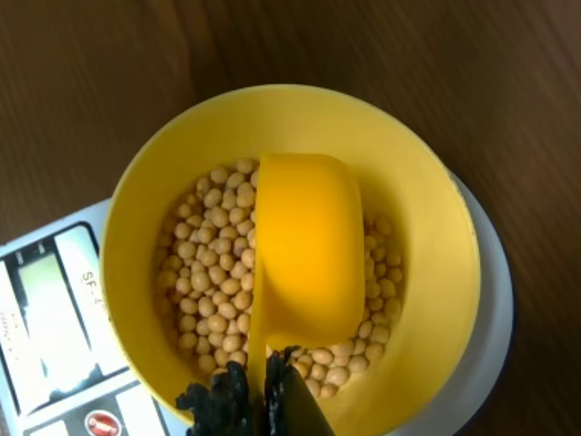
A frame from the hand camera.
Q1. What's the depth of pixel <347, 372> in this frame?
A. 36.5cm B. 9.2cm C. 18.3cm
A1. C. 18.3cm

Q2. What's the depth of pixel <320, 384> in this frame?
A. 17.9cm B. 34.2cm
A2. A. 17.9cm

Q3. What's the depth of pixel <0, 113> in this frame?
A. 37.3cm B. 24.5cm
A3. B. 24.5cm

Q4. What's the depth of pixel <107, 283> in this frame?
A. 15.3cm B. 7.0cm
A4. A. 15.3cm

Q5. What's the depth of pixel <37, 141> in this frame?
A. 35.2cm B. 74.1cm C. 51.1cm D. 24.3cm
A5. D. 24.3cm

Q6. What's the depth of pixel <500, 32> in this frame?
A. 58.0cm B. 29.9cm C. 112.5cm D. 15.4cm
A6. B. 29.9cm

